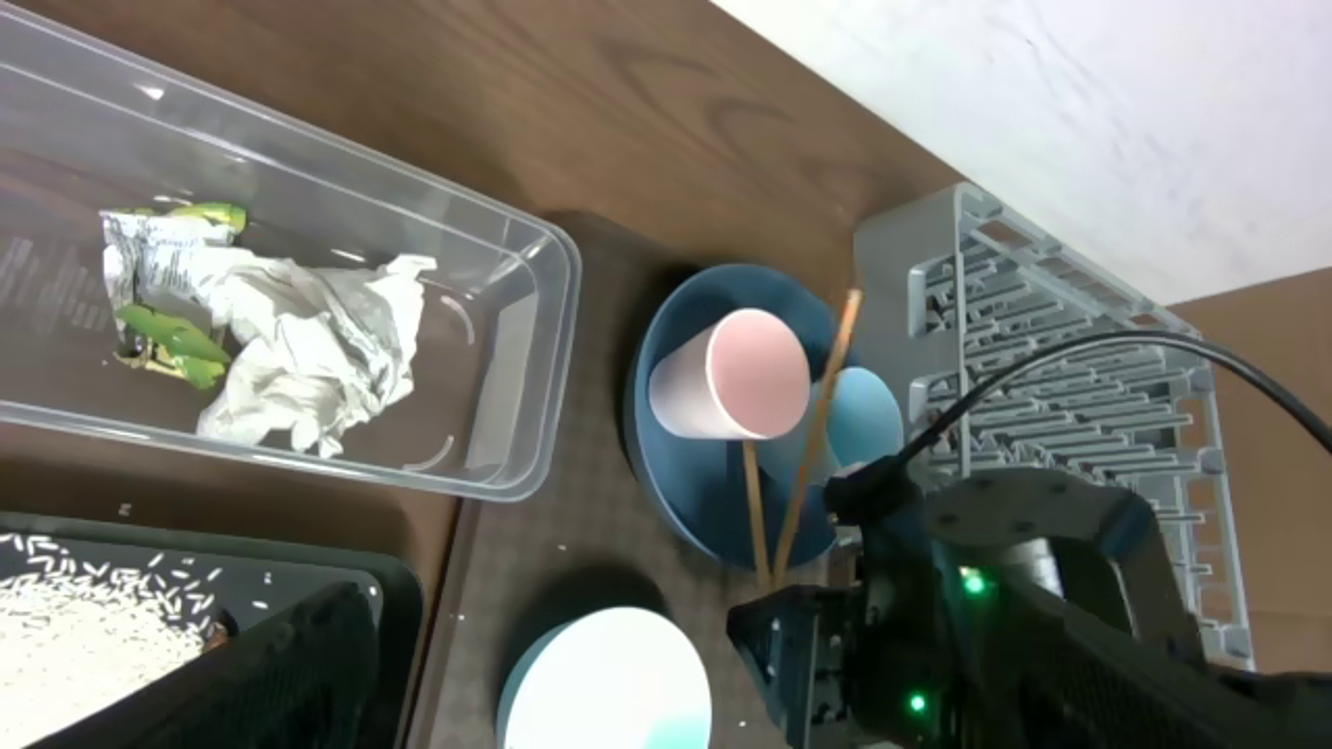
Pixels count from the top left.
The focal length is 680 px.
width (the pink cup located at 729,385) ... 9.5 cm.
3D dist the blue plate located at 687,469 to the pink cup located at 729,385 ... 9.7 cm.
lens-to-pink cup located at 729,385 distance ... 37.7 cm.
